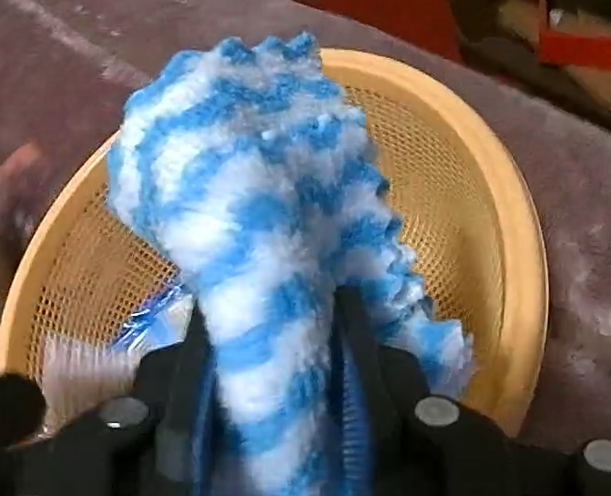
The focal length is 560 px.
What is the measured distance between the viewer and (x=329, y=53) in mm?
271

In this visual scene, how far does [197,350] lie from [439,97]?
0.172 m

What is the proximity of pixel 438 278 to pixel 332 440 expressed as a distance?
0.622ft

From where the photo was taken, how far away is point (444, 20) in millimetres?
1207

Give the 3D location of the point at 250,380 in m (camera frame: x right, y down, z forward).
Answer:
(-0.009, 0.023, 0.096)

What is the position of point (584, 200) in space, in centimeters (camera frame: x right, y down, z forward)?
(17.8, -2.5, 32.5)

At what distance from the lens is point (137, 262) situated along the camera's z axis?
1.127 feet

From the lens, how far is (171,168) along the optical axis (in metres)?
0.100

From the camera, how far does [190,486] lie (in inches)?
2.85

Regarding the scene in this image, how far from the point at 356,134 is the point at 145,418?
0.078m

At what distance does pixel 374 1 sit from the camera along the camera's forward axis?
1307 millimetres

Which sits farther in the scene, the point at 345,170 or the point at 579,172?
the point at 579,172

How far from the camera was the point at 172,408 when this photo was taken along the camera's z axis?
0.272 ft

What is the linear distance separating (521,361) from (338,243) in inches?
3.37

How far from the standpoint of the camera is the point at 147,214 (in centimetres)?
10.7

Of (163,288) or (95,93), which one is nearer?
(163,288)

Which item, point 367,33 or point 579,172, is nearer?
point 579,172

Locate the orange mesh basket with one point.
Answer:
(516, 229)
